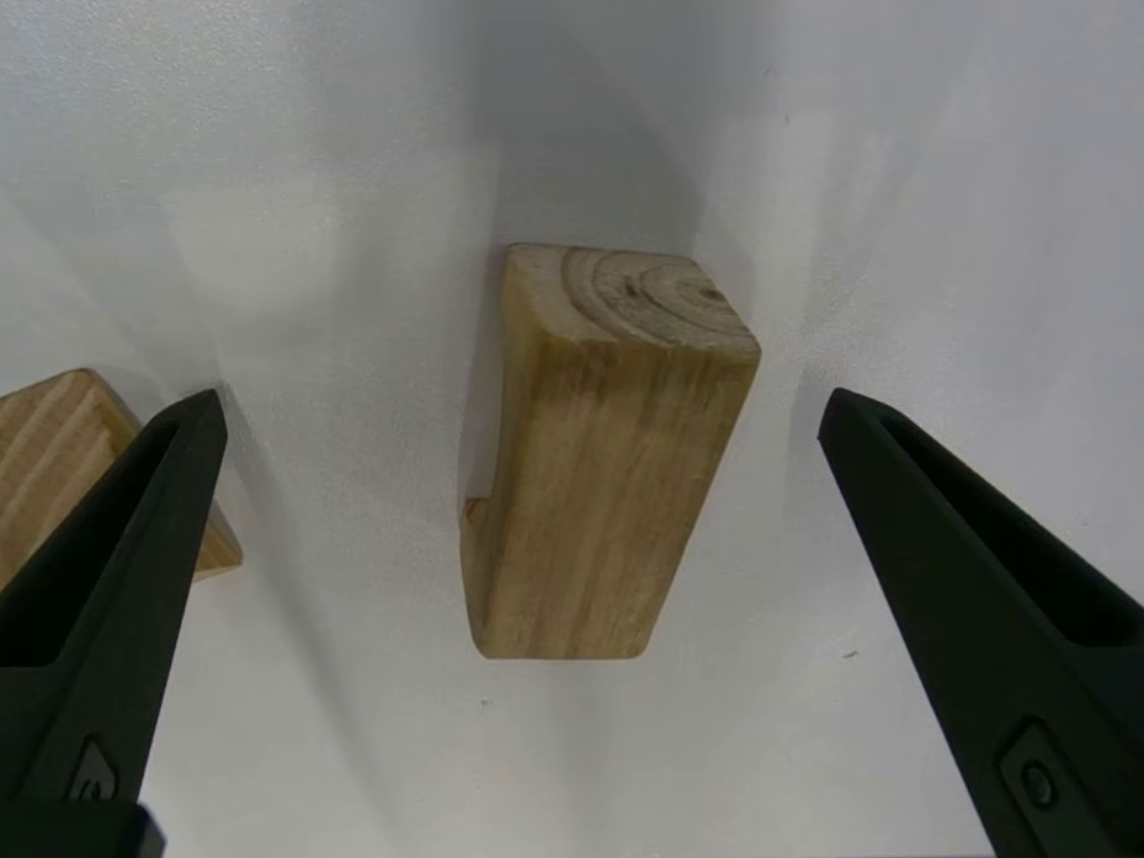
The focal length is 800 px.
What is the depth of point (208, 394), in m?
0.13
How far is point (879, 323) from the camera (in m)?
0.14
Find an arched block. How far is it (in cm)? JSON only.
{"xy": [602, 453], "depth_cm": 10.7}
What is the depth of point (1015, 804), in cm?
8.1
